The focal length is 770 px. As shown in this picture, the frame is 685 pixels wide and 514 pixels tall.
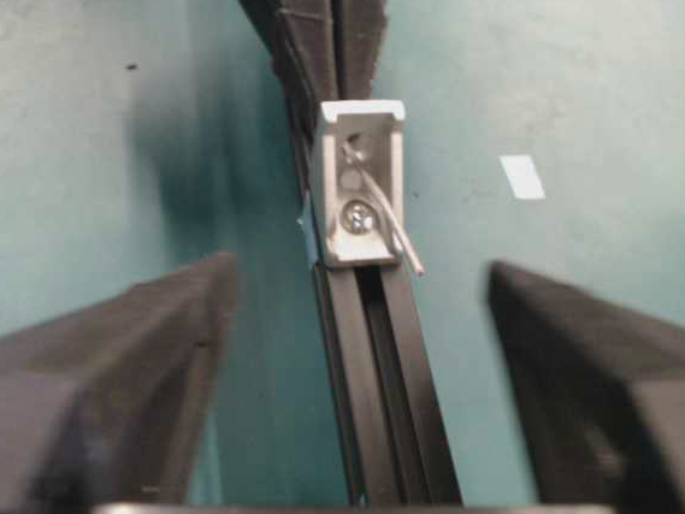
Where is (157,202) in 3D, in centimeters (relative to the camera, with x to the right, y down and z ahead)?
(-5.5, -1.6, 22.7)

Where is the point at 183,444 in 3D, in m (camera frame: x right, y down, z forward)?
(-0.028, 0.033, 0.133)

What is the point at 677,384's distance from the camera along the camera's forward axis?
0.09 meters

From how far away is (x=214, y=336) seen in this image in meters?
0.15

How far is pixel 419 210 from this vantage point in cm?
24.0

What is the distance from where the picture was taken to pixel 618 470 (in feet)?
0.34

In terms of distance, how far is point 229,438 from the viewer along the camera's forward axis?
0.627 ft

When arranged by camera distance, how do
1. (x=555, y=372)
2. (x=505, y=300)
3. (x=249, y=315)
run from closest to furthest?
(x=555, y=372) → (x=505, y=300) → (x=249, y=315)

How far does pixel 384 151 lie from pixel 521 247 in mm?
76

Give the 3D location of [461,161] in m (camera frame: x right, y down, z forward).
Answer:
(0.039, -0.031, 0.253)

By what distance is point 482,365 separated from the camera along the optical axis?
0.21 m

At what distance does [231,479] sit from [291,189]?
9.1 centimetres

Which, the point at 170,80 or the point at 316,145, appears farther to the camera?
the point at 170,80

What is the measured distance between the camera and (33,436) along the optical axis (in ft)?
0.29

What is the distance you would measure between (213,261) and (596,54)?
197 millimetres

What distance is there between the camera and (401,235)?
179 mm

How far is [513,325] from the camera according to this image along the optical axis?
0.15m

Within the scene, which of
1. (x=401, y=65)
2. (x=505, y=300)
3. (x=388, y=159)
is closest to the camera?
(x=505, y=300)

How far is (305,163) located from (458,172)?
0.225ft

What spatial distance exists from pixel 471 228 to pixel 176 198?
0.09 meters

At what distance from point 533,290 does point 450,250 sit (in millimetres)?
91

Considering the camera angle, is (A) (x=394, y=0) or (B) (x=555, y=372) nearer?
(B) (x=555, y=372)

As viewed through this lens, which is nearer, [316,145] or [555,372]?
[555,372]
